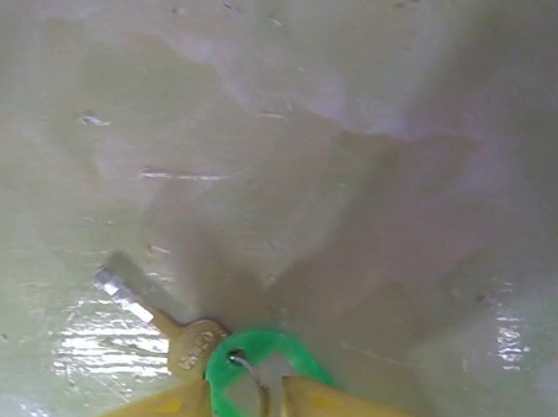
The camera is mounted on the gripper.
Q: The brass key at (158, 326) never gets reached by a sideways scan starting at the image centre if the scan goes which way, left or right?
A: right
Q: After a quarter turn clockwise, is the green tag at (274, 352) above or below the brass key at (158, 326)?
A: below
